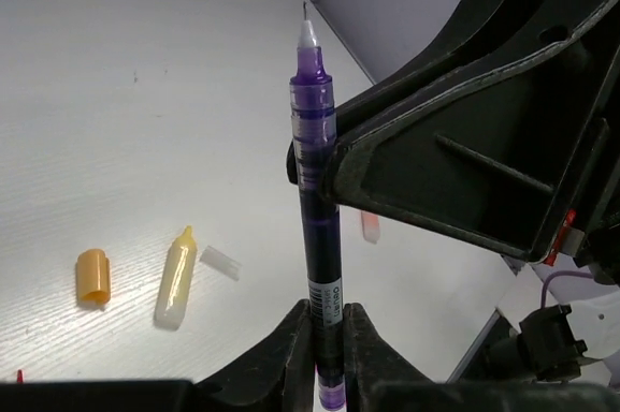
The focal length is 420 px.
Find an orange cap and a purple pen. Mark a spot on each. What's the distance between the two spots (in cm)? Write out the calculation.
Orange cap: at (91, 263), depth ≈ 33.6 cm
Purple pen: at (314, 120), depth ≈ 9.5 cm
Difference in the image plane ≈ 20.1 cm
Depth difference = 33.6 - 9.5 = 24.1 cm
Straight-line distance = sqrt(difference in the image plane^2 + depth difference^2) = sqrt(20.1^2 + 24.1^2) = 31.4 cm
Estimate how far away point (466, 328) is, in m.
0.62
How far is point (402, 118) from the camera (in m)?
0.10
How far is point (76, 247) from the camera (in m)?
0.35
